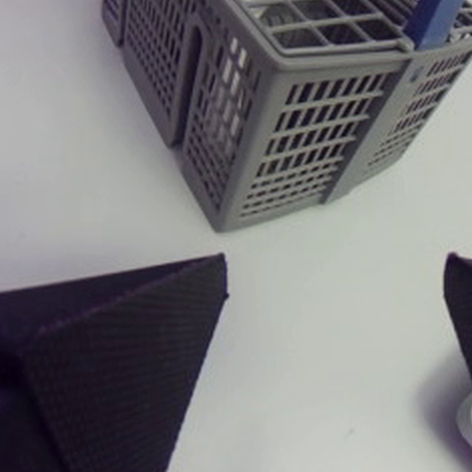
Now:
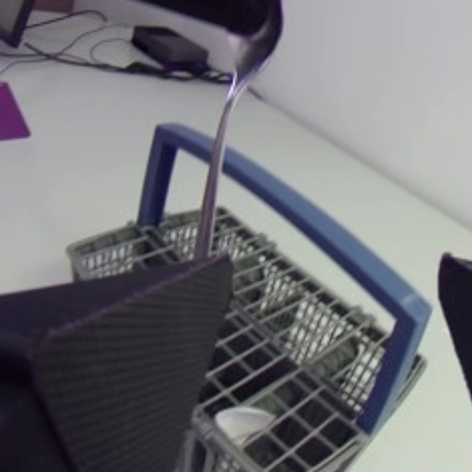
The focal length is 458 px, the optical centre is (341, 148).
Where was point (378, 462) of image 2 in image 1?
[406, 185]
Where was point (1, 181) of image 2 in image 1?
out of view
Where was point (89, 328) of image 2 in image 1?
on the gripper
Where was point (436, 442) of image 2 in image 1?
out of view
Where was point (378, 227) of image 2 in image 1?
out of view
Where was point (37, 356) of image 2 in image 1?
on the gripper
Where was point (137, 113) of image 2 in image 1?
out of view
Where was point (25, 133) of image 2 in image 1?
out of view
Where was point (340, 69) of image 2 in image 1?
out of view
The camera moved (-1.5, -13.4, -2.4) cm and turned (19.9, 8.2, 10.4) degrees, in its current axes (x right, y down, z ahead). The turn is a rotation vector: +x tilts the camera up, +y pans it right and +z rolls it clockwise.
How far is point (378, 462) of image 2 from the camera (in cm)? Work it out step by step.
In image 1: (406, 185)
Lens distortion: too large to triangulate
Estimated depth ≈ 30.9 cm
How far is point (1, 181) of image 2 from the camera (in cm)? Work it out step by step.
In image 1: out of view, so can't triangulate
Estimated depth ≈ 46.5 cm
